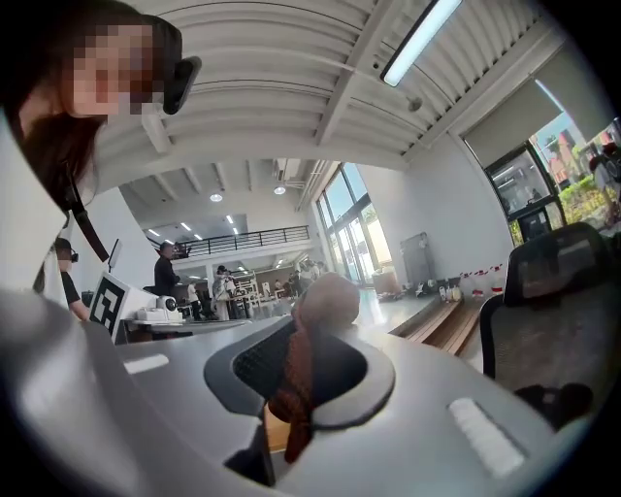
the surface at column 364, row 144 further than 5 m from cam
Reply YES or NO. NO.
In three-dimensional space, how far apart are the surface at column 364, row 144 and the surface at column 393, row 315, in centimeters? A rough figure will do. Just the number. 266
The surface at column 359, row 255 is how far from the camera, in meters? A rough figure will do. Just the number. 4.79
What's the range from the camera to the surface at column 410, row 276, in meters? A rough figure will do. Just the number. 2.63
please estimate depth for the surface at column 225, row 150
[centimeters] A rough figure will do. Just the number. 138
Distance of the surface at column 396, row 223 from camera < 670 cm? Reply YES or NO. YES.
